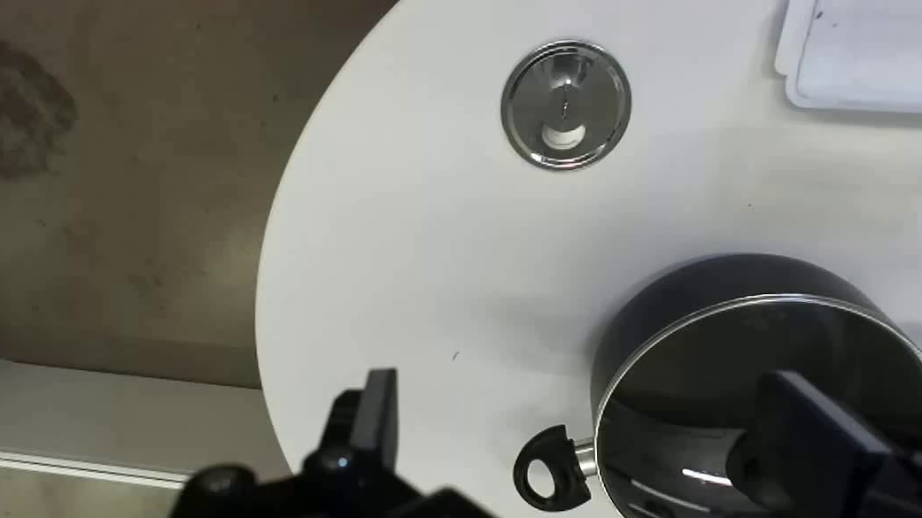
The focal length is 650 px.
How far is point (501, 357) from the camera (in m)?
0.64
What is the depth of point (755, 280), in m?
0.48
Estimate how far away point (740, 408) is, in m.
0.62
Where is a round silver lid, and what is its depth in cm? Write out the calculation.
Pixel: (566, 98)
Endpoints: (501, 105), (630, 105)
Apparent span = 630 - 501 = 129 px
Physical span: about 10.0 cm
Distance from the camera = focal length * physical span / apparent span = 650 * 10.0 / 129 = 50.4 cm
